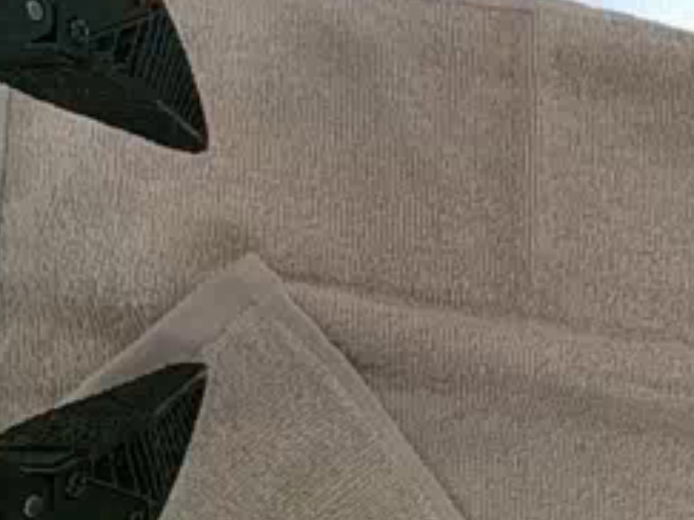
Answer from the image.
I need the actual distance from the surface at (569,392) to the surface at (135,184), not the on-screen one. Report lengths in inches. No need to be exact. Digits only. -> 7
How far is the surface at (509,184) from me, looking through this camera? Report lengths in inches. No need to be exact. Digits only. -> 10
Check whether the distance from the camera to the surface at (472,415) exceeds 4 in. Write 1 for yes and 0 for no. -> 1
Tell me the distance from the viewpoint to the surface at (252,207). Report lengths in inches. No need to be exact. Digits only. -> 10
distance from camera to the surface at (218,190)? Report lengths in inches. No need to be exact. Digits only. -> 10
